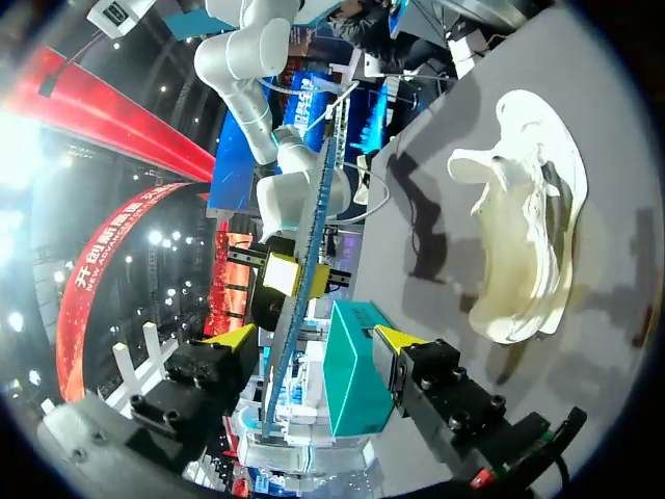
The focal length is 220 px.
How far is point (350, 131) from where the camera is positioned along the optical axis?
2306mm

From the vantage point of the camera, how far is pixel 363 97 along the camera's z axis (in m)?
2.23

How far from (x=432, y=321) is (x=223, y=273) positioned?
6.69 m

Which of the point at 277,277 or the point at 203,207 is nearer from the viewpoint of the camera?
the point at 277,277

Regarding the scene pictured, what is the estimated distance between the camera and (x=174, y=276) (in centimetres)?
511.7

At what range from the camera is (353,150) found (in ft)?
7.64

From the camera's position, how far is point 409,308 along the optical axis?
499 mm

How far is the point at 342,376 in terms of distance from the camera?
0.73 m

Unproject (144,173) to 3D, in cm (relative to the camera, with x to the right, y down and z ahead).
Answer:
(-412.2, -173.4, 353.8)

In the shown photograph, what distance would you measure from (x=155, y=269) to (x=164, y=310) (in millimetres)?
1260

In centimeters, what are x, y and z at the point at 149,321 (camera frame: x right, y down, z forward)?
(-457.4, 188.8, 411.3)

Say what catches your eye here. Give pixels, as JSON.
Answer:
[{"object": "sneaker", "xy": [526, 238]}, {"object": "insole", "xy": [564, 166]}]

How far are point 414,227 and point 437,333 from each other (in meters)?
0.28

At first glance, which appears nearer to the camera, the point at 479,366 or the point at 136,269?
the point at 479,366

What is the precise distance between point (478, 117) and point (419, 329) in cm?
45.3

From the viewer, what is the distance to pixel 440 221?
1.376 feet

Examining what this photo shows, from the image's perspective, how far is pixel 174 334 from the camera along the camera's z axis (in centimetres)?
508.2

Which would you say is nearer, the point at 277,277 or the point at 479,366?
the point at 277,277
